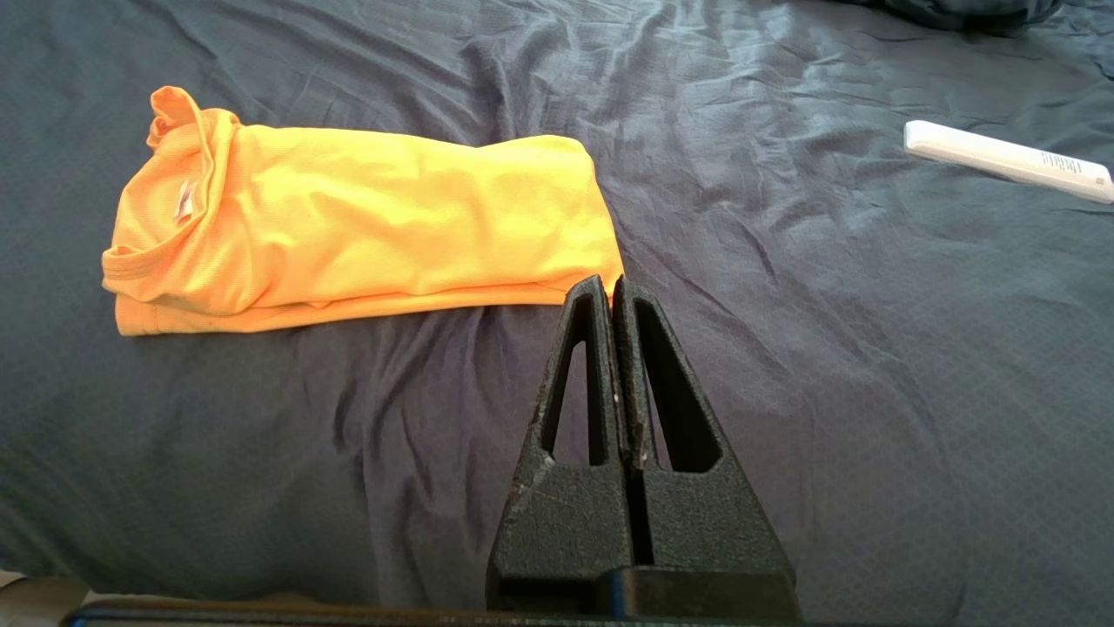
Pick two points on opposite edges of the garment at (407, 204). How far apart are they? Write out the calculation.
Actual span ≈ 28.6 cm
Opposite edges: (116, 212), (604, 200)
Span in the image = √((604 − 116)² + (212 − 200)²) = 488 px
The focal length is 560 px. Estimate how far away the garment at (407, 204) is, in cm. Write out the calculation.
Distance = focal length × actual span ÷ span in the image = 560 × 28.6 ÷ 488 = 32.8 cm
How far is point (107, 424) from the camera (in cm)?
31.9
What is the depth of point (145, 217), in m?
0.329
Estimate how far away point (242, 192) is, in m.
0.334
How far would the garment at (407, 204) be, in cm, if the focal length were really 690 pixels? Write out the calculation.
Distance = focal length × actual span ÷ span in the image = 690 × 28.6 ÷ 488 = 40.4 cm
